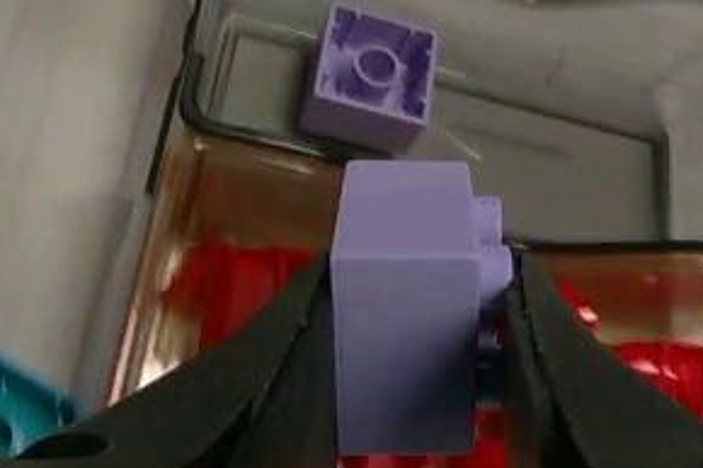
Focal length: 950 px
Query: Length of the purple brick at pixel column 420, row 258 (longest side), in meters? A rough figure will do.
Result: 0.04 m
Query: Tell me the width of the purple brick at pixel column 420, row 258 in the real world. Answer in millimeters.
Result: 22 mm
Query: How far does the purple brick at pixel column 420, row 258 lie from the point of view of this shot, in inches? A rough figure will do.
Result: 5 in
